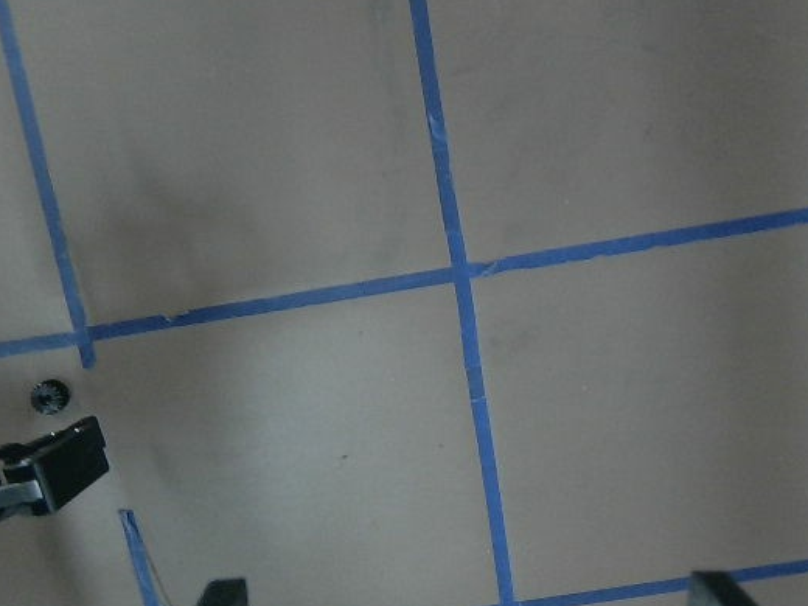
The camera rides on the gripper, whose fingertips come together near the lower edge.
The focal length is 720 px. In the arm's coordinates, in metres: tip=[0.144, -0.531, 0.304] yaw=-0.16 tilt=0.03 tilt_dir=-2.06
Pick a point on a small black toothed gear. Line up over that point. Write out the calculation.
Small black toothed gear: pixel (50, 397)
Where the gripper would land: (435, 351)
Offset right in the picture ≈ -0.250 m
Offset up in the picture ≈ -0.024 m
Picture right, in the arm's axes = (cos(yaw), sin(yaw)) = (cos(-0.16), sin(-0.16)) = (0.987, -0.159)
Picture up, in the arm's axes = (-sin(yaw), cos(yaw)) = (0.159, 0.987)
Move = offset right × picture right + offset up × picture up = -0.250 × (0.987, -0.159) + (-0.024) × (0.159, 0.987) = (-0.251, 0.016) m
Target = tip + move = (0.144, -0.531) + (-0.251, 0.016) = (-0.107, -0.515) m
Length of the move = √((-0.251)² + 0.016²) = 0.252 m
Already lined up (within 0.02 m)? 0.252 ≥ 0.02, so no
